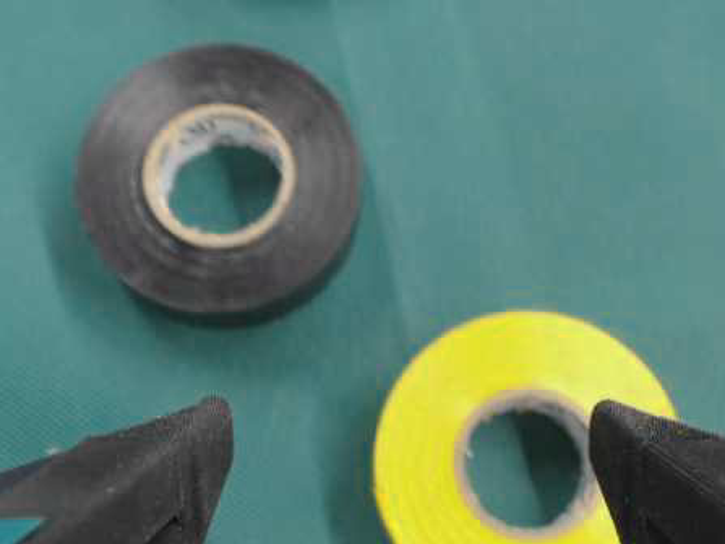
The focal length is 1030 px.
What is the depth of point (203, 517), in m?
0.148
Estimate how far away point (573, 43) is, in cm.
28.4
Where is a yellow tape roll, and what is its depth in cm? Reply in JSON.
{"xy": [526, 361], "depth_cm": 24.8}
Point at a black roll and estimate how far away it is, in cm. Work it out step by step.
Pixel: (274, 267)
Edge pixels: (78, 166), (358, 194)
Apparent span = √((358 − 78)² + (194 − 166)²) = 281 px
True span ≈ 6.9 cm
Depth = focal length × true span ÷ apparent span = 1030 × 6.9 ÷ 281 = 25.3 cm
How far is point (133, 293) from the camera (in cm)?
26.7
